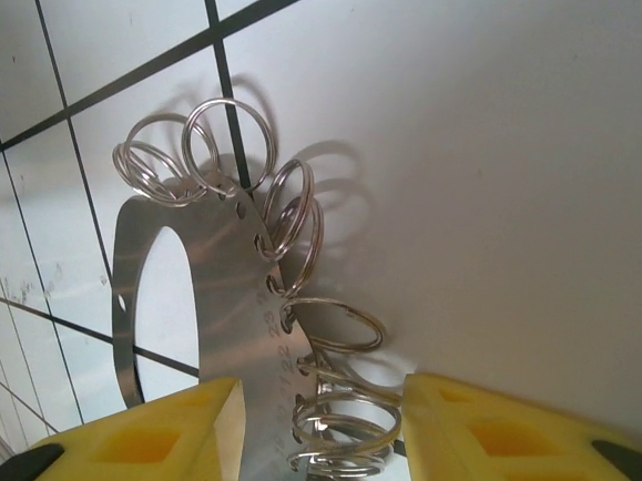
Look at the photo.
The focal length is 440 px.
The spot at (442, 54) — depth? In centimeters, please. about 7.1 cm
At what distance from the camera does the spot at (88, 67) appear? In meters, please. about 0.149 m
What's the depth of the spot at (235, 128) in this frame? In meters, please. about 0.108 m
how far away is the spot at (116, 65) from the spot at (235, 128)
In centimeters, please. about 5.9 cm
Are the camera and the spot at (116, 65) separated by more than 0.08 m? yes
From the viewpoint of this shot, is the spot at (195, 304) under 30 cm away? yes
